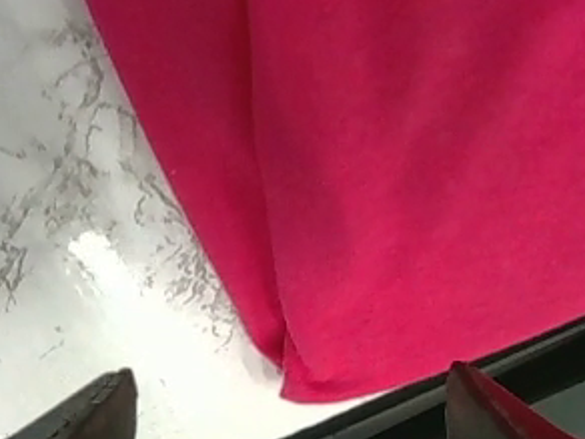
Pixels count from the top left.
What's the distance from my viewpoint to pixel (x=425, y=129) in centimeters?
15.6cm
From the camera, how far is pixel (x=245, y=291) in centimeters?
17.8cm
I need to know: is pixel (x=407, y=103) over 20cm from the camera? True or false?
false
how far away is pixel (x=51, y=381) from the camera in this shot
Answer in centimeters.
18.5cm
Tell me the distance from the viewpoint to pixel (x=251, y=165). Answer in centimeters.
15.1cm
Along the viewing direction, how far away is pixel (x=3, y=89) in centimeters?
13.7cm
Depth reading at pixel (x=161, y=191) in centimeters?
16.1cm
